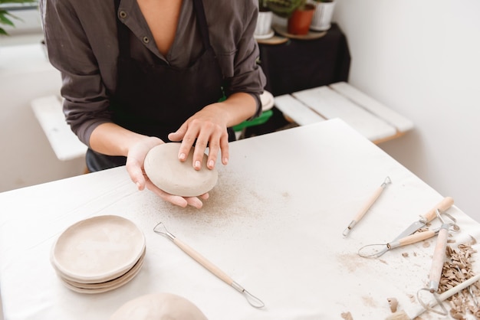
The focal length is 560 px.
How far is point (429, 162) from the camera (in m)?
1.400
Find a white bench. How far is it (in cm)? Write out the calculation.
Position in the image: (343, 109)
Endpoints: (276, 97), (412, 125)
Span in the image = sqrt((412 - 276)^2 + (125 - 97)^2) = 139 px
Real span: about 35.7 cm
Depth = focal length * real span / span in the image = 560 * 35.7 / 139 = 143.8 cm
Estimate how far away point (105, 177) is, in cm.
87.4
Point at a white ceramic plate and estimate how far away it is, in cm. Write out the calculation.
Position in the image: (97, 249)
Endpoints: (51, 261), (144, 236)
Span in the image = sqrt((144 - 51)^2 + (261 - 236)^2) = 96 px
Real span: about 12.7 cm
Depth = focal length * real span / span in the image = 560 * 12.7 / 96 = 74.1 cm
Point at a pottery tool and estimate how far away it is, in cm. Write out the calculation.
Position in the image: (208, 266)
Endpoints: (156, 225), (262, 307)
Span in the image = sqrt((262 - 156)^2 + (307 - 225)^2) = 134 px
Real span: about 18.0 cm
Depth = focal length * real span / span in the image = 560 * 18.0 / 134 = 75.2 cm
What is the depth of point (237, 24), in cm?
97.1
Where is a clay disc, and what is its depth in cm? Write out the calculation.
Position in the image: (178, 171)
Endpoints: (145, 158), (214, 186)
Span in the image = sqrt((214 - 145)^2 + (186 - 158)^2) = 74 px
Real span: about 10.9 cm
Depth = focal length * real span / span in the image = 560 * 10.9 / 74 = 82.5 cm
